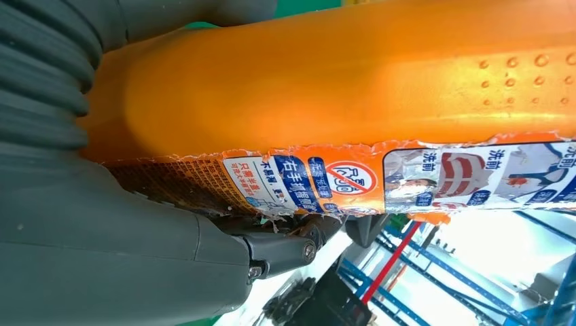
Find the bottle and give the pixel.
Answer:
(354,102)

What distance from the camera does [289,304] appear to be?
3.052ft
